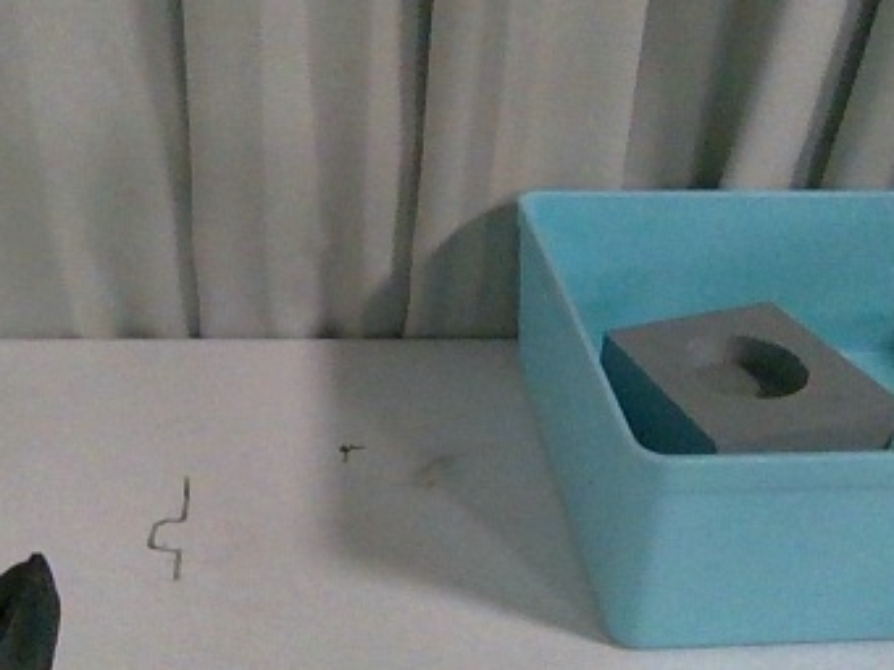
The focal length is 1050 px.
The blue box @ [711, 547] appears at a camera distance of 38.4 cm.
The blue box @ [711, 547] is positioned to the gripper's right.
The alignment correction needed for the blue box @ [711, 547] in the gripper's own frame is 11.8 cm to the right and 18.5 cm down.
